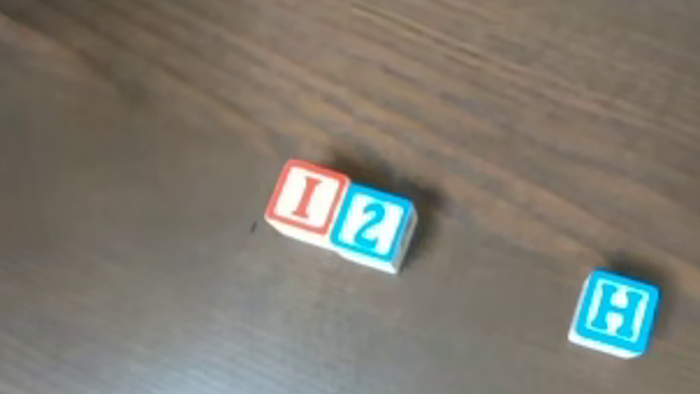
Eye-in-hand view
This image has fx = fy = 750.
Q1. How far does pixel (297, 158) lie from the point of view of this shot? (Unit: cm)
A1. Pixel (297, 158) sits about 38.1 centimetres away.

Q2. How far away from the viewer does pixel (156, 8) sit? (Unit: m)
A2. It's roughly 0.417 metres from the lens.

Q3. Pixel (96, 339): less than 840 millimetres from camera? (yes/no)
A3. Yes.

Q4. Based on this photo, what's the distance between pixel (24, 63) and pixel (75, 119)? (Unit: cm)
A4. I get 4.3 centimetres.

